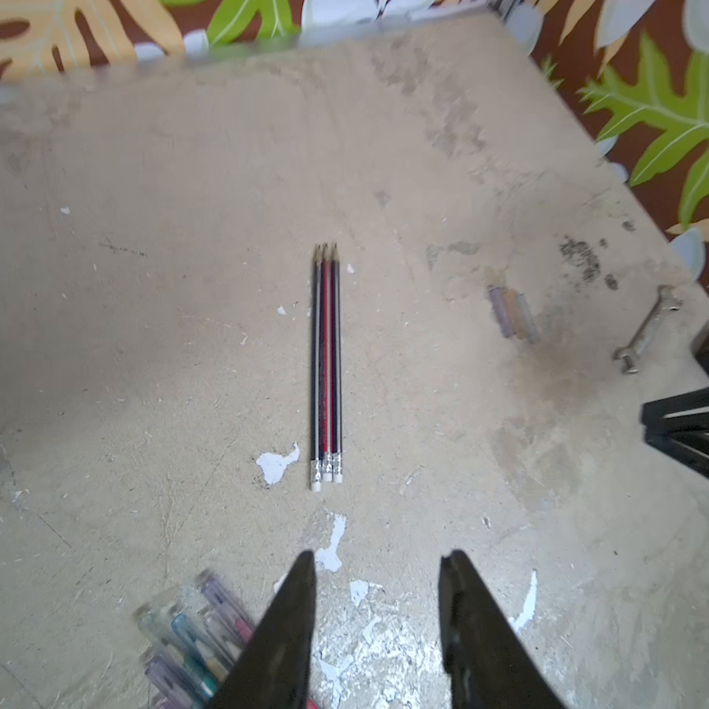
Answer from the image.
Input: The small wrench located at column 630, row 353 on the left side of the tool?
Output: No.
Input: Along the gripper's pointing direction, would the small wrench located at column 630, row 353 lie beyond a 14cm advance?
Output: Yes.
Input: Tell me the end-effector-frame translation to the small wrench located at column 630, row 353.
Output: Right: 26.4cm; down: 10.4cm; forward: 31.2cm.
